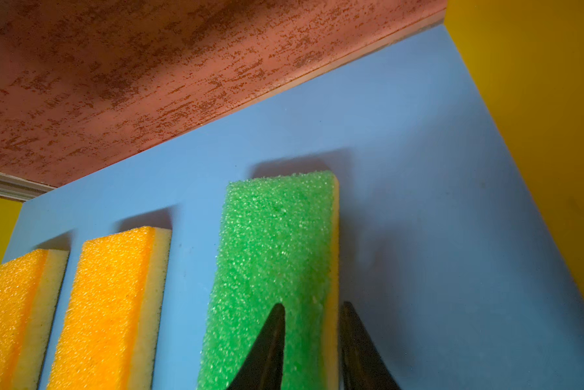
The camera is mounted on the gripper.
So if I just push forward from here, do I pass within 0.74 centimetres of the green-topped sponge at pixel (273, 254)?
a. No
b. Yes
a.
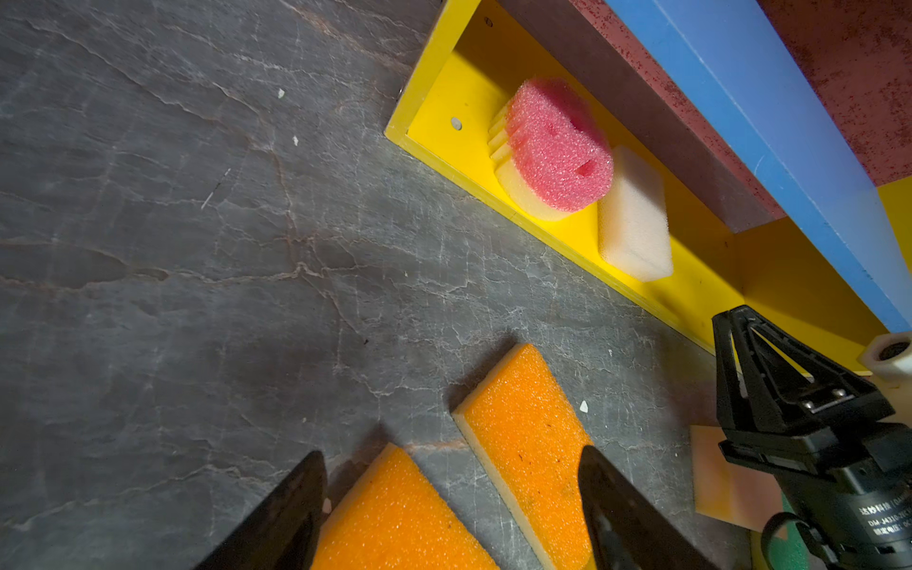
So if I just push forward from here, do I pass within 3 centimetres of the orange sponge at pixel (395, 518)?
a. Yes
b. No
b.
